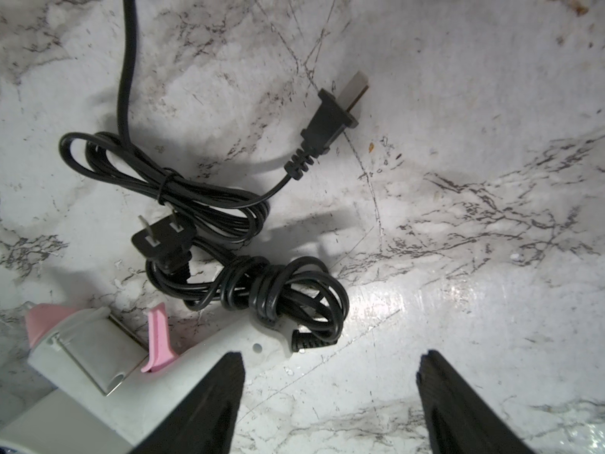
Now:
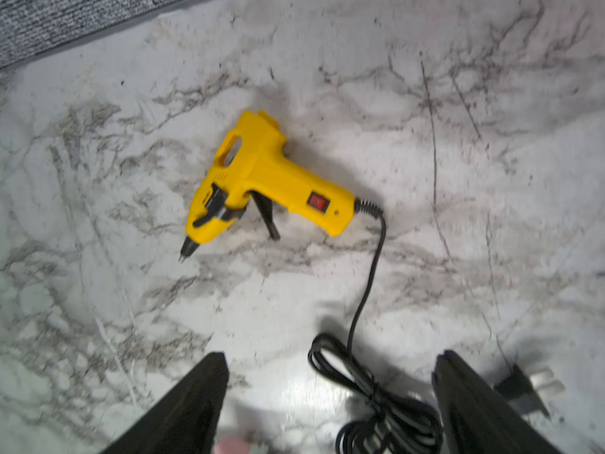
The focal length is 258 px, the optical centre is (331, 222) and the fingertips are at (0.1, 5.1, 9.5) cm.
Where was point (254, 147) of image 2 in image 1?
out of view
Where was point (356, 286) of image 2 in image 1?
[124, 55]
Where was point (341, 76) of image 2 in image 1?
out of view
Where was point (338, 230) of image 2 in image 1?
out of view
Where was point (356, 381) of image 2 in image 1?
[146, 178]
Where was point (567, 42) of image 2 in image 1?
out of view
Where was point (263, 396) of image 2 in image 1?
[84, 252]
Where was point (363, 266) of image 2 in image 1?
[120, 17]
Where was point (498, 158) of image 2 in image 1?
out of view
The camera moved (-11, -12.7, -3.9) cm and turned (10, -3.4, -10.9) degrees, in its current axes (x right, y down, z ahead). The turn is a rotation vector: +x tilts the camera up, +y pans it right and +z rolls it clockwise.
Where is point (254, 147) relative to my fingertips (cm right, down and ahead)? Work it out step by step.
Match in image 1: out of view, so can't triangulate
Depth: about 18.4 cm
Right of the camera: about -5.5 cm
Down from the camera: about -5.0 cm
Offset = (right, down, depth) - fingertips = (-5.5, -5.0, 18.4) - (0.1, 5.1, 9.5) = (-5.6, -10.1, 8.9) cm
Between the fingers? no
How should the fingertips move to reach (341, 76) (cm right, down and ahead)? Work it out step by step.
Match in image 1: out of view, so can't triangulate
Depth: about 19.4 cm
Right of the camera: about 0.7 cm
Down from the camera: about -10.2 cm
Offset = (right, down, depth) - fingertips = (0.7, -10.2, 19.4) - (0.1, 5.1, 9.5) = (0.6, -15.3, 9.9) cm
Between the fingers? no
